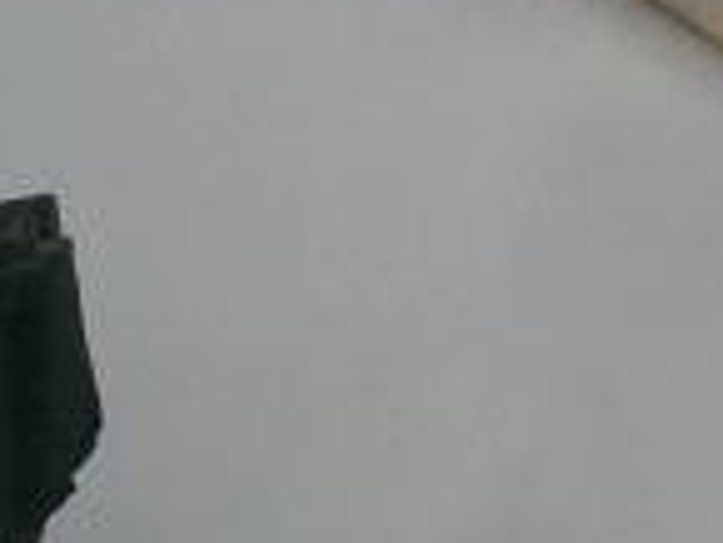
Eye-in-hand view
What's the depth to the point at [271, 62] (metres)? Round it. 0.30 metres
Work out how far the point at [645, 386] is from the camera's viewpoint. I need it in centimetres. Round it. 25 centimetres
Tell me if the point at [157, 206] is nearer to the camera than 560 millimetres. yes
